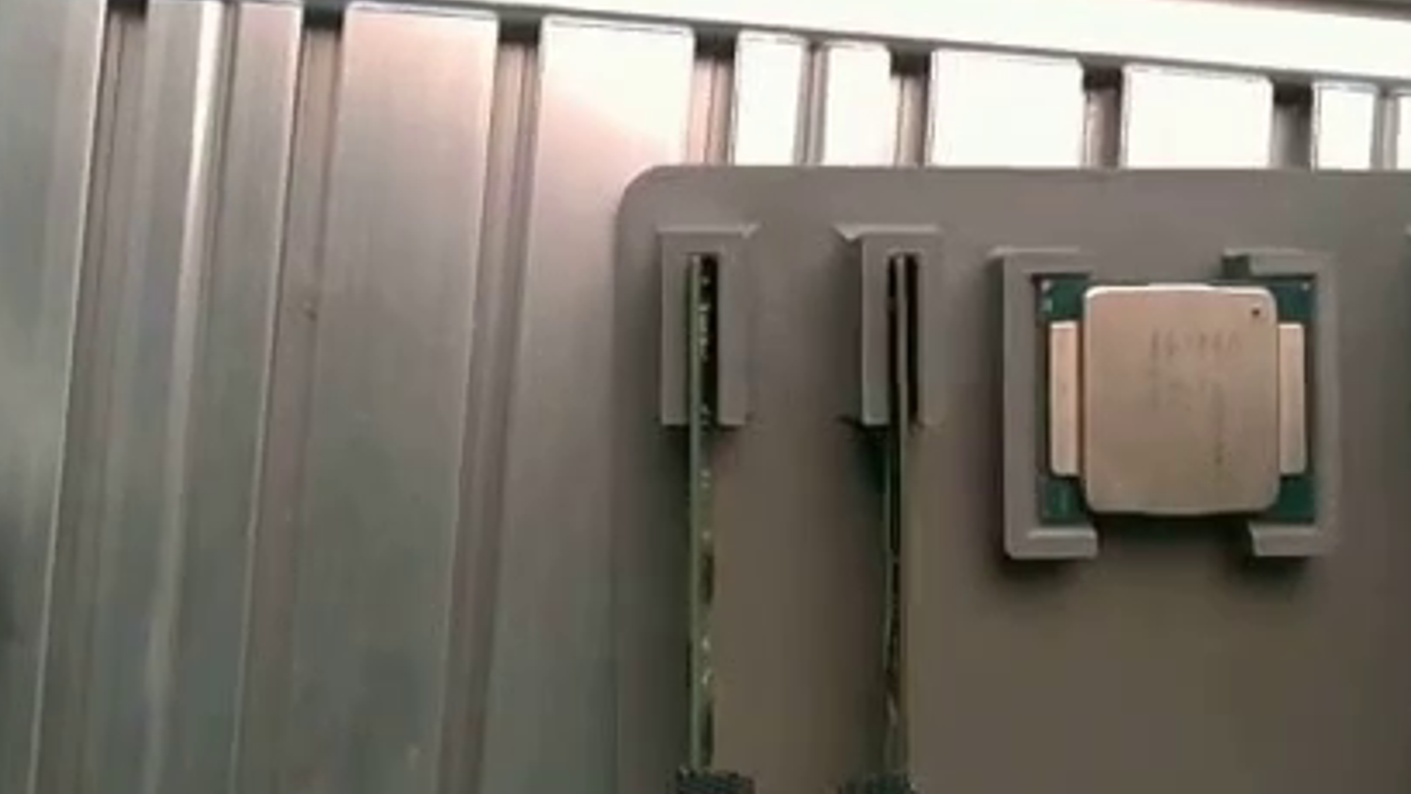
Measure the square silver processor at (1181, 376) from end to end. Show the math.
Actual size ≈ 4.2 cm
Edge pixels: (1181, 288), (1181, 512)
Size in the image = 512 - 288 = 224 px
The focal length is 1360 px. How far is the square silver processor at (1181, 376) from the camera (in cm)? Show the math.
Depth = focal length × actual size / size in the image = 1360 × 4.2 / 224 = 25.5 cm
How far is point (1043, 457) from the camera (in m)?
0.258
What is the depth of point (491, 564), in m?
0.272
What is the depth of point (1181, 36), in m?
0.281
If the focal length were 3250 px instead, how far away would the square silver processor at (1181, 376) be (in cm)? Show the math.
Depth = focal length × actual size / size in the image = 3250 × 4.2 / 224 = 60.9 cm
